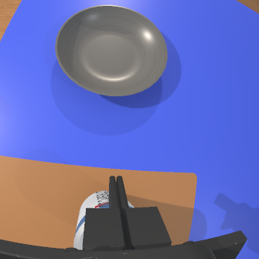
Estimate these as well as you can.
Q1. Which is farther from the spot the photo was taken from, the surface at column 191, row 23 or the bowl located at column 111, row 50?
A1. The surface at column 191, row 23 is more distant.

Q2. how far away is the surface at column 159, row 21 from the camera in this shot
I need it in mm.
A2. Approximately 324 millimeters.

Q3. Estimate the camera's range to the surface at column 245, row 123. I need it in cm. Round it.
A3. The camera is 33 centimeters from the surface at column 245, row 123.

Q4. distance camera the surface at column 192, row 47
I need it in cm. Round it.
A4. Approximately 33 centimeters.

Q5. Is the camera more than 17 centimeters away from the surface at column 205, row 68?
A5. Yes.

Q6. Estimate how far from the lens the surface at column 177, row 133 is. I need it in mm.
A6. Around 290 millimeters.

